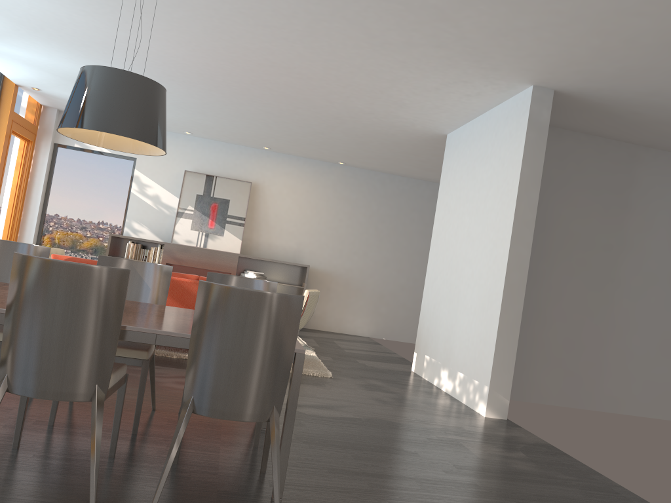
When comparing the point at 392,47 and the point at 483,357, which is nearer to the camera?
the point at 392,47

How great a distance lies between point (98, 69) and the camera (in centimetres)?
296

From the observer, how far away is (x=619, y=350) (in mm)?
6759

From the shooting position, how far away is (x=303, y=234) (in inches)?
428

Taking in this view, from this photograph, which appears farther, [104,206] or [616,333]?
[104,206]

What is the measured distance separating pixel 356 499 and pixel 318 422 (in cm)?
136

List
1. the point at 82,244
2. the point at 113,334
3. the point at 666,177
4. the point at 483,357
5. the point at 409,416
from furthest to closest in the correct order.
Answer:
the point at 82,244 → the point at 666,177 → the point at 483,357 → the point at 409,416 → the point at 113,334

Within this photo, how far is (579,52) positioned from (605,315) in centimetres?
336

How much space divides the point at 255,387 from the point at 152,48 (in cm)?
481

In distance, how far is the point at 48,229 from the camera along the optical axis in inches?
400

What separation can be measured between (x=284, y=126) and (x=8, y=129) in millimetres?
4149

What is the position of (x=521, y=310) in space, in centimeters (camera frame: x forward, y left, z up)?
(544, -174, -60)

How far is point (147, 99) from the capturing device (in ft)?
9.96

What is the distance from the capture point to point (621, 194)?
680 cm

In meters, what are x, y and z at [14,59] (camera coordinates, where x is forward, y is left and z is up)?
(7.42, 4.10, 2.39)

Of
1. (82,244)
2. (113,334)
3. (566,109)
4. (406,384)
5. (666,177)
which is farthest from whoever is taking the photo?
(82,244)

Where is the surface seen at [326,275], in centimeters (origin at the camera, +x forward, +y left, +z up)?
(1093, 17, -55)

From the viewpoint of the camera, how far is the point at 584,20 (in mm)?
4139

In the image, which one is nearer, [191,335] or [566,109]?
[191,335]

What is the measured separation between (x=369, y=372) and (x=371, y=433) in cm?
273

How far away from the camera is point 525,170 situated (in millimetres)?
5473

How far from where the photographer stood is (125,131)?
294cm

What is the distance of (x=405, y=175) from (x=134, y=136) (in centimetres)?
844
